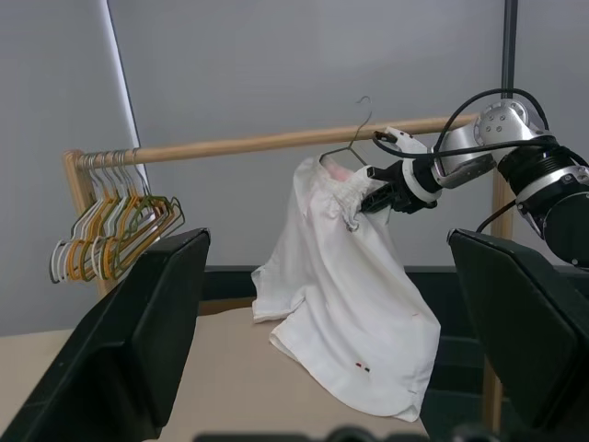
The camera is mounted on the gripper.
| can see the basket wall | no |
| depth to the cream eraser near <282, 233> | cream eraser not found |
